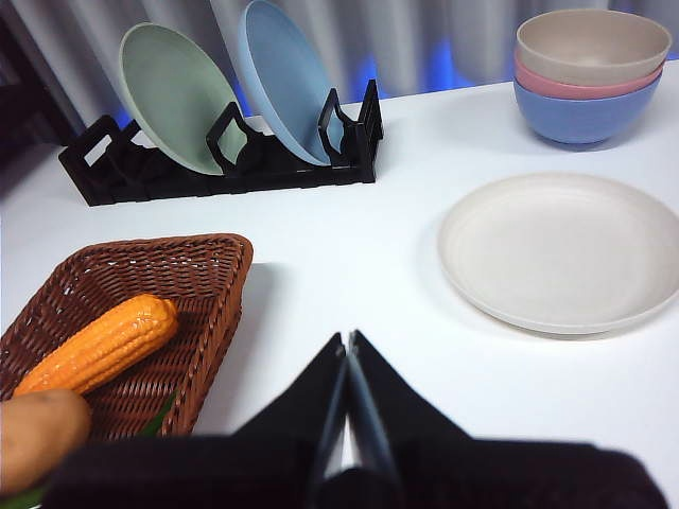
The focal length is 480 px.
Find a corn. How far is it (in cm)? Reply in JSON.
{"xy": [101, 345], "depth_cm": 37.7}
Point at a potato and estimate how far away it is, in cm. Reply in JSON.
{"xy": [32, 429], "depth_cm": 30.9}
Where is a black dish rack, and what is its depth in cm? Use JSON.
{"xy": [244, 180], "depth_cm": 61.6}
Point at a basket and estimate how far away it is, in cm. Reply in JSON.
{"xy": [159, 248], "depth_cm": 45.3}
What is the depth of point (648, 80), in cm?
47.2
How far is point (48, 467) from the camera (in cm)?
30.8
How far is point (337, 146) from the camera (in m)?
0.611
